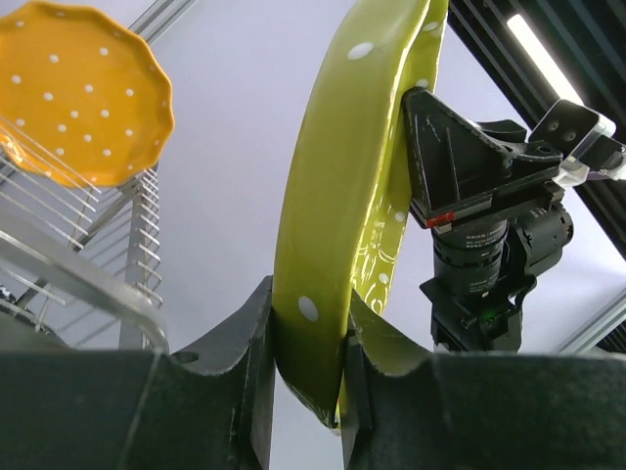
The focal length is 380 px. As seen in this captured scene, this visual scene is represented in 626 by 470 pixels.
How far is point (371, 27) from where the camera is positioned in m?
0.09

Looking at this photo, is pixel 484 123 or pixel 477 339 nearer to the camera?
pixel 484 123

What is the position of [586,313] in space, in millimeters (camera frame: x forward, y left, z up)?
(788, -569, -157)

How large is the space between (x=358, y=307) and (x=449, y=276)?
24.6 centimetres

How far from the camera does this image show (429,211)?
25.4cm

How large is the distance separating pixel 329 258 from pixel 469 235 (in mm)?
225

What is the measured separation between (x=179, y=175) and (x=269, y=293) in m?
0.66

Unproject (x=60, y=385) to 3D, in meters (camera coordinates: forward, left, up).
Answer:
(0.032, 0.022, -0.013)

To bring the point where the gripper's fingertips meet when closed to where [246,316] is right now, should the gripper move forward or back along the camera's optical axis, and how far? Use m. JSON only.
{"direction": "back", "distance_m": 0.048}

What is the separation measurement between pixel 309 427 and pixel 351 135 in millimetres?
839

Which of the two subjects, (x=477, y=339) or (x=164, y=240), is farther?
(x=164, y=240)

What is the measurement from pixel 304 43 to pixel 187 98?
0.792 feet

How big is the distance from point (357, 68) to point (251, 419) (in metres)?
0.08

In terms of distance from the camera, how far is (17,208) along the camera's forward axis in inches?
28.01

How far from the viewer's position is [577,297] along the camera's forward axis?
780 mm

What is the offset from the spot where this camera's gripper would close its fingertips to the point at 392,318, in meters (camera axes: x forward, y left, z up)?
(0.643, -0.164, -0.147)

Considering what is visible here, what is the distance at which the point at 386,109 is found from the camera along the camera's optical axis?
85mm

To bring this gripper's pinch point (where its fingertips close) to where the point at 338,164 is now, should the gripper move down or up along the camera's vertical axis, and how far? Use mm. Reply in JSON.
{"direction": "up", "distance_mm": 37}

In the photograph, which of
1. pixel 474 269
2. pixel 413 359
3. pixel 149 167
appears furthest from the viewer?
pixel 149 167

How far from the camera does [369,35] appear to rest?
0.299ft

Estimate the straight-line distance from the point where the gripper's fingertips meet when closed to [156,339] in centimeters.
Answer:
10.1

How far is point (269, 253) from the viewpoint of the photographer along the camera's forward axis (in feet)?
2.47

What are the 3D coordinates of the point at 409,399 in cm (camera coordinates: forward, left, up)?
(4.8, -1.2, -2.0)

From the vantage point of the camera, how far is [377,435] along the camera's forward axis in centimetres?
6.6

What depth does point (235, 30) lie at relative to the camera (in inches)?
27.30

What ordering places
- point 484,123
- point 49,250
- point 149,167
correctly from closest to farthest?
point 49,250 < point 484,123 < point 149,167
